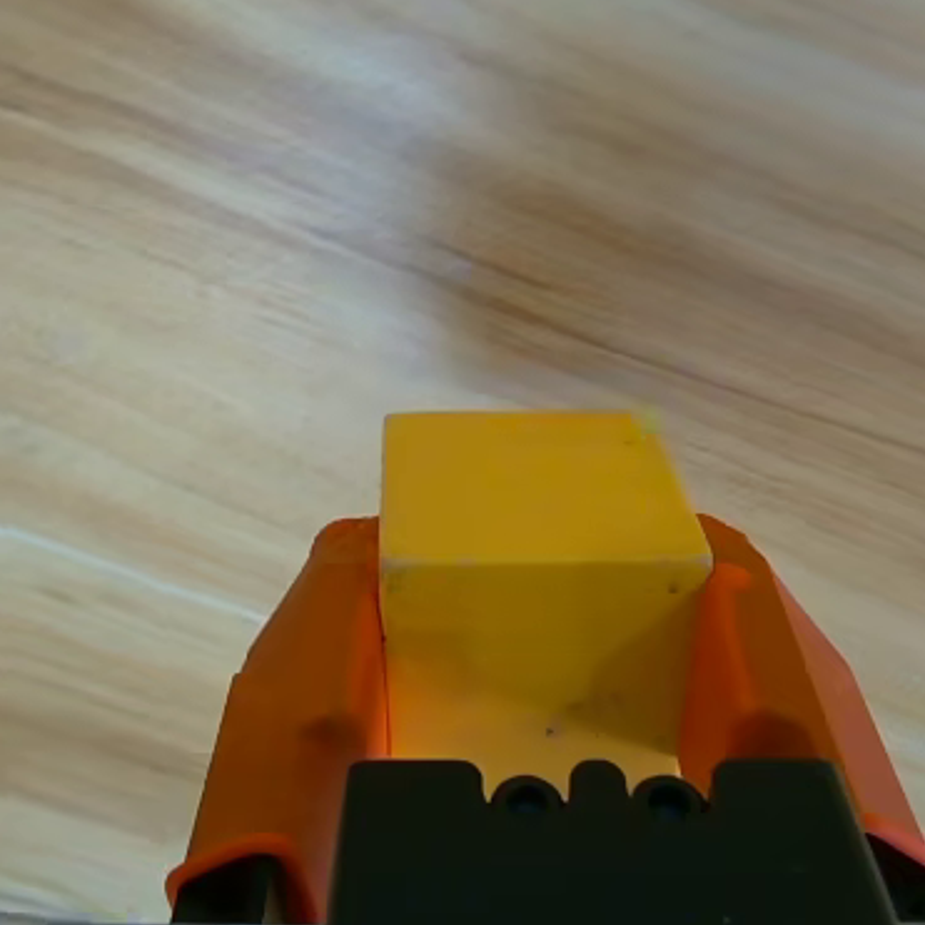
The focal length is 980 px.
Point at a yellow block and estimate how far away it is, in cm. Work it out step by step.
Location: (544, 549)
Opposite edges: (383, 602), (695, 597)
Apparent size = √((695 - 383)² + (602 - 597)²) = 312 px
Real size ≈ 3.8 cm
Depth = focal length · real size / apparent size = 980 · 3.8 / 312 = 11.9 cm
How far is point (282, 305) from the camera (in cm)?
20.2
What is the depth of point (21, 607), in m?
0.243
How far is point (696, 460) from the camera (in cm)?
21.7
